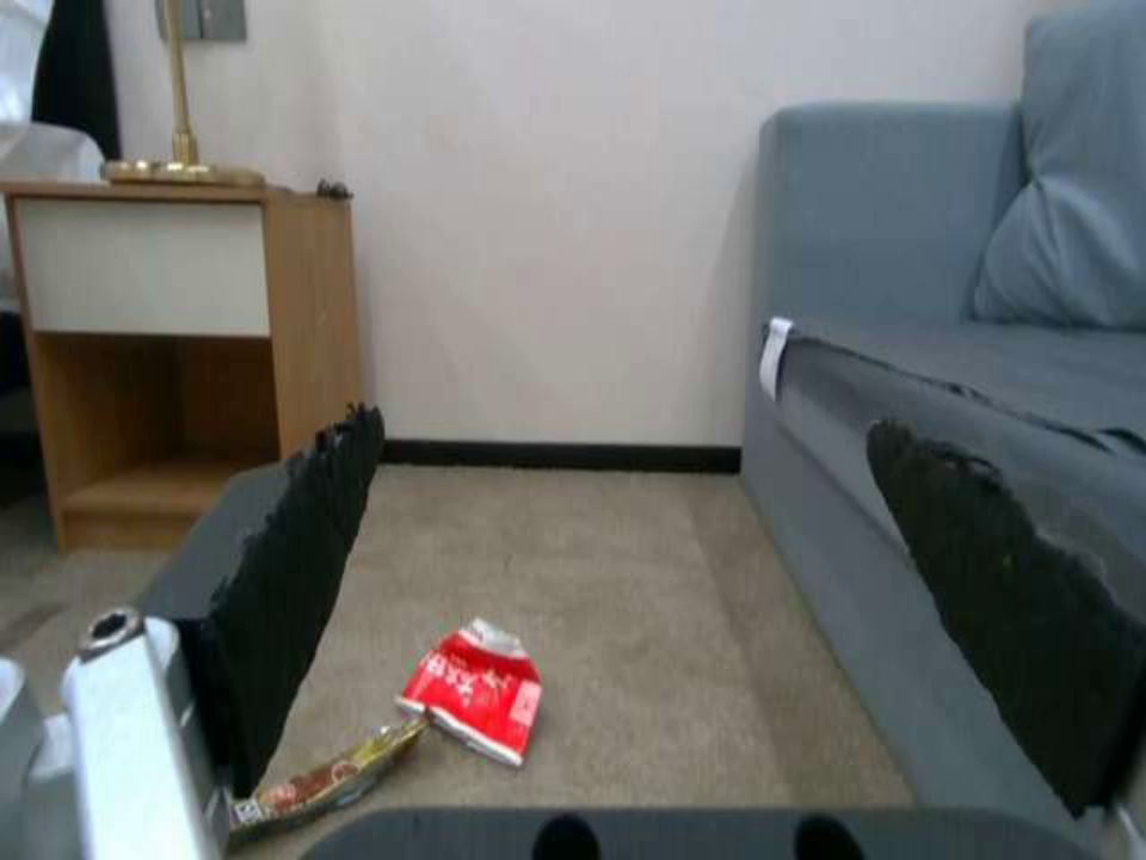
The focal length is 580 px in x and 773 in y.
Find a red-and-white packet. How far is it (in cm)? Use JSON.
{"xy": [472, 692], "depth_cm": 63.7}
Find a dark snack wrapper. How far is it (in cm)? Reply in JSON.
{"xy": [322, 776], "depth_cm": 54.9}
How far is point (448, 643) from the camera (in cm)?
67.0
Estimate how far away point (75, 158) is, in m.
1.08
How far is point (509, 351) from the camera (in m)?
1.27
